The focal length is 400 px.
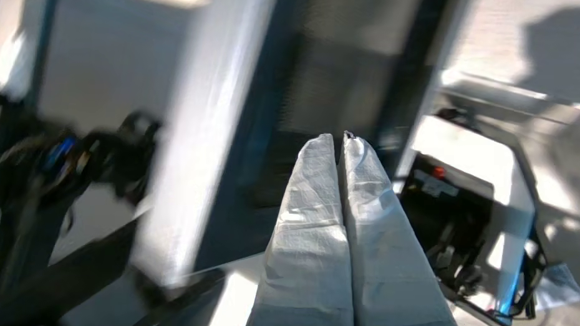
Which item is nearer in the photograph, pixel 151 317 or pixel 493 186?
pixel 151 317

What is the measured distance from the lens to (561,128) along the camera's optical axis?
0.980 m

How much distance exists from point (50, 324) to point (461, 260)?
2.812ft

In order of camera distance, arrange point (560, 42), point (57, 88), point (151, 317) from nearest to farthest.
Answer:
point (151, 317) → point (560, 42) → point (57, 88)

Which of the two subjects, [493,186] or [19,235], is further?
[493,186]

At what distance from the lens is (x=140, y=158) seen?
606 mm

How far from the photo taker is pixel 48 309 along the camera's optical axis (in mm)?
265

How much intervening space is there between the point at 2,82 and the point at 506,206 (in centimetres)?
90.0

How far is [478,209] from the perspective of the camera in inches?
34.90

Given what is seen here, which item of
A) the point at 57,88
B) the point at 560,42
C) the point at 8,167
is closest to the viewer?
the point at 560,42

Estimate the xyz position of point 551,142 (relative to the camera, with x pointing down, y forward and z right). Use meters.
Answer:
(-0.051, 0.990, 0.651)

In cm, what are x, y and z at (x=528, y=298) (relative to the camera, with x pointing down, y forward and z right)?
(30.8, 90.0, 54.4)

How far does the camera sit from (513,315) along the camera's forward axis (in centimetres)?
89.2

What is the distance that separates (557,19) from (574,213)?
32.92 inches

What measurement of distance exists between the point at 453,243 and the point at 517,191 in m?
0.181

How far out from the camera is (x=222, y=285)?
271 millimetres

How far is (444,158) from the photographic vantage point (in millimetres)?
922

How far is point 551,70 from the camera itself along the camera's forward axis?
33.0 cm

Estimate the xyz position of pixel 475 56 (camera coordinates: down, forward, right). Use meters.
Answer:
(-0.096, 0.360, 0.166)

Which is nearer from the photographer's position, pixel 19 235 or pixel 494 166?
pixel 19 235

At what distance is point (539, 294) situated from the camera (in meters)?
0.982

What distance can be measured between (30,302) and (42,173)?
27.3 centimetres

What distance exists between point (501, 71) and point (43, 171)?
508 mm
